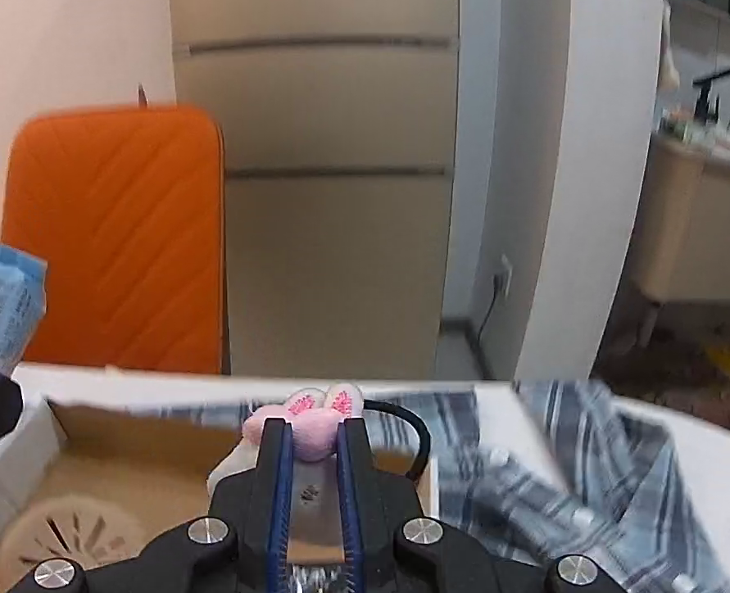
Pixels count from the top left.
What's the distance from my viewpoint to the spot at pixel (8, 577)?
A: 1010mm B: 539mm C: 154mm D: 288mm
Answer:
C
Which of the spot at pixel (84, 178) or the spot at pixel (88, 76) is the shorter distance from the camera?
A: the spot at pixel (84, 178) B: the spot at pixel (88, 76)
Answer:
A
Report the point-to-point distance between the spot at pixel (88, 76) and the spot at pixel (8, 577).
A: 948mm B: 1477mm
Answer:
B
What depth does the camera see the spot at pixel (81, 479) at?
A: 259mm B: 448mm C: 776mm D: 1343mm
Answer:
A
